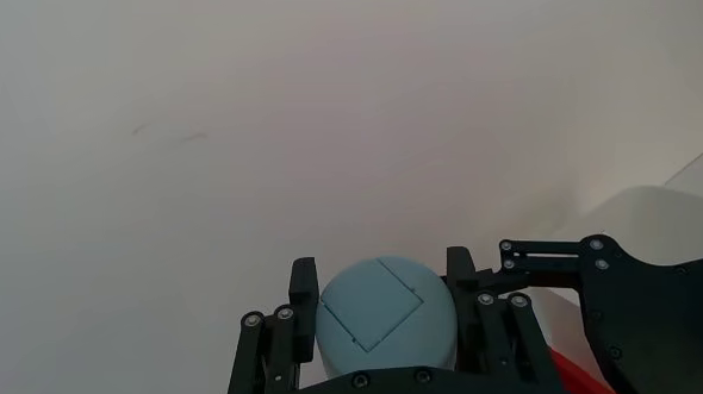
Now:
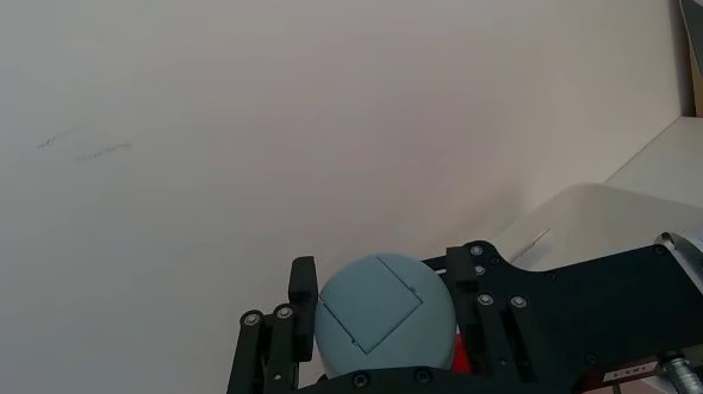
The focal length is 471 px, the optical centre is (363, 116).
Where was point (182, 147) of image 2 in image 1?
[254, 137]
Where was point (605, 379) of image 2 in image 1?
moved
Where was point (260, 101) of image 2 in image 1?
[326, 96]
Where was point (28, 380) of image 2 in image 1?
[117, 346]
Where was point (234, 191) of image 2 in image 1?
[300, 180]
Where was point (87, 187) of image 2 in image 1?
[170, 172]
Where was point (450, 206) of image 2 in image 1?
[504, 203]
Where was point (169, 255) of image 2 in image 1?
[240, 239]
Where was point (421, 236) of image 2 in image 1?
[474, 232]
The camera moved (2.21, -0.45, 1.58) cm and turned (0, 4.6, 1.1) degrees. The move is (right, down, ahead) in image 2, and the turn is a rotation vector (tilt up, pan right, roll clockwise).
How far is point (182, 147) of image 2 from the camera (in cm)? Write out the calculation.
Match in image 1: (254, 137)
Lens distortion: small
Corrected for the turn = (254, 137) rotated by (0, -4.6, -1.1) degrees = (214, 140)
Shift in x = 214 - 182 = 32 px
Pixels from centre = 214 - 363 = -149 px
Depth = (focal length · move right - pixels from centre · move ahead) / shift = (471 · 2.21 - (-149) · 1.58) / 32 = (1040.91 - (-235.42)) / 32 = 1276.33 / 32 = 39.9 cm
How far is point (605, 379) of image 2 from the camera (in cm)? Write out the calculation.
Match in image 1: it moved, so can't triangulate
Depth by eye ≈ 18.3 cm
